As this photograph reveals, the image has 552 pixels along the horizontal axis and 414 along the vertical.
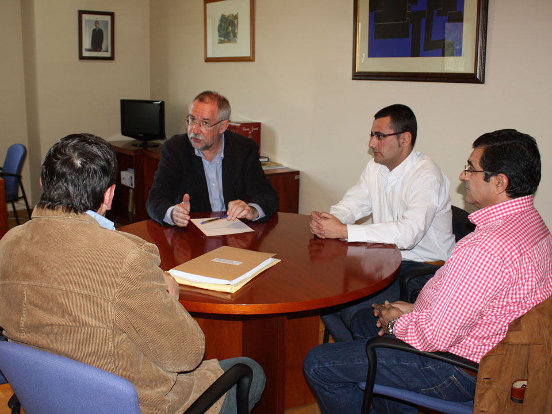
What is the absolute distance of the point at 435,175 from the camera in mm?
2346

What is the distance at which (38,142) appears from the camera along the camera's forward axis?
547 cm

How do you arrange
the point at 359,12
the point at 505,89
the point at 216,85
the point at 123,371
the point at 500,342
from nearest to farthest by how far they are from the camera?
the point at 123,371 → the point at 500,342 → the point at 505,89 → the point at 359,12 → the point at 216,85

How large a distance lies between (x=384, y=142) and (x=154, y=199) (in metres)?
1.12

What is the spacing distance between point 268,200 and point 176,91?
3283 mm

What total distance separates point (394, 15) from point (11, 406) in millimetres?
2811

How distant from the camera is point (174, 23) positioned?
5403 millimetres

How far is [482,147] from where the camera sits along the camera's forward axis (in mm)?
1714

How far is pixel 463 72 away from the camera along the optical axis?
9.40ft

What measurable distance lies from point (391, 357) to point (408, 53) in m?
2.04

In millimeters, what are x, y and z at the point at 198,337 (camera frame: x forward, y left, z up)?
(1310, 196, -329)

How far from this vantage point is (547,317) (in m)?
1.48

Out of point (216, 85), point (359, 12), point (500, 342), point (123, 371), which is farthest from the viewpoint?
point (216, 85)

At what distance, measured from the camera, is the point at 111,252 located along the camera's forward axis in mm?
1095

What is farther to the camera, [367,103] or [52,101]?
[52,101]

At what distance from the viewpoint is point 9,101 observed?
5610 millimetres

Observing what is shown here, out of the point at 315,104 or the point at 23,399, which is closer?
the point at 23,399

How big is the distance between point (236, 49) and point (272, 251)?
2994 mm

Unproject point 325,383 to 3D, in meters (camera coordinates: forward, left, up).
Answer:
(1.79, -0.17, -0.60)

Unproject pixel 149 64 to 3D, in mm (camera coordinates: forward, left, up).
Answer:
(6015, 1472, 1658)

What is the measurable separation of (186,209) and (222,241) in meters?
0.28

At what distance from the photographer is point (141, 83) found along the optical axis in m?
6.01

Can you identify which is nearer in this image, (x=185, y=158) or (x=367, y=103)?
(x=185, y=158)
